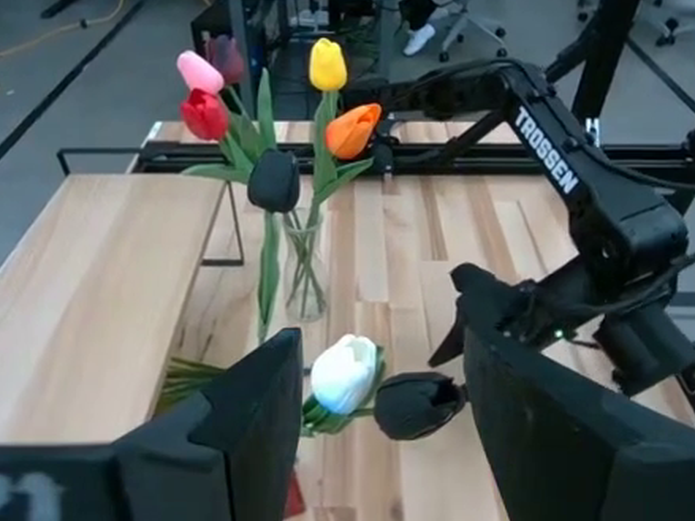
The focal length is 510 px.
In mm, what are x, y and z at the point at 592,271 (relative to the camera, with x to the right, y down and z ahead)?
(211, 10, 440)

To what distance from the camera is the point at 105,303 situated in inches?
18.62

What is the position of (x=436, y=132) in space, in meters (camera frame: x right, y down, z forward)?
(0.172, -0.249, 0.999)

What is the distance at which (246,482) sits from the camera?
66 millimetres

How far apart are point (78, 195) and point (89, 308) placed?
196 millimetres

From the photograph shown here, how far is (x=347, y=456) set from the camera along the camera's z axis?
1.713 ft

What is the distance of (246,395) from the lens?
0.242 feet

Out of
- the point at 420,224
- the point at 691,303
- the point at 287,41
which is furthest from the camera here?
the point at 287,41

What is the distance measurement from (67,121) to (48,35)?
1.496 metres

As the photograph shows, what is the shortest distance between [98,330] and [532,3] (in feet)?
15.446

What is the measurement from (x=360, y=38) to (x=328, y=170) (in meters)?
2.844

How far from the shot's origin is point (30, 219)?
2.102m

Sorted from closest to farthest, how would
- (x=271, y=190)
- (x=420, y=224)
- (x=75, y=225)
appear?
(x=271, y=190) → (x=75, y=225) → (x=420, y=224)

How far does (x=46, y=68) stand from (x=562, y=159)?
3.669 m

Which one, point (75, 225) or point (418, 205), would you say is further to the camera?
point (418, 205)

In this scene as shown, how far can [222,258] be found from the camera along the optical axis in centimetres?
74.1

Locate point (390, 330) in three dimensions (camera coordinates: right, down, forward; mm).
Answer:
(54, 88, 646)

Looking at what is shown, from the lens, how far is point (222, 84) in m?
0.483

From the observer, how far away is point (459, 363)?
0.609m

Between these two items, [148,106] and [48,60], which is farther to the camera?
[48,60]

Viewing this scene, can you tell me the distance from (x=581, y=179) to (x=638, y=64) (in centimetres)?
369.7

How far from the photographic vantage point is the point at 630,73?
3332mm
